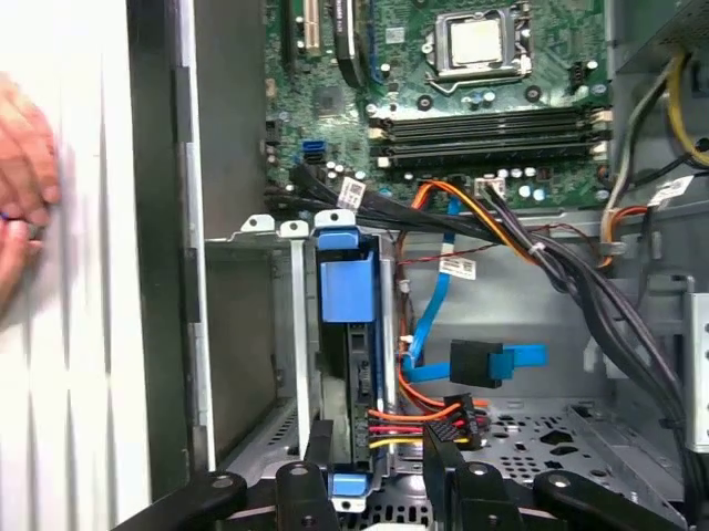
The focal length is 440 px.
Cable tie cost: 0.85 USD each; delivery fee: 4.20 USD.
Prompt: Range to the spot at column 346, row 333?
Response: 19.6 centimetres

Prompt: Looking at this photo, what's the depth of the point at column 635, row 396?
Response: 28.8 centimetres

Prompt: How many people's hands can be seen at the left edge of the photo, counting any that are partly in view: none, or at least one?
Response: At least one

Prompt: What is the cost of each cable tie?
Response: Each cable tie costs 0.85 USD.

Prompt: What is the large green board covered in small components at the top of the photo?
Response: A computer motherboard

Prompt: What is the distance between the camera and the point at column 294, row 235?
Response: 19.2 centimetres

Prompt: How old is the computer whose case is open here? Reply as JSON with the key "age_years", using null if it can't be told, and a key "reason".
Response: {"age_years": null, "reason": "The photo doesn't show how old the computer is."}

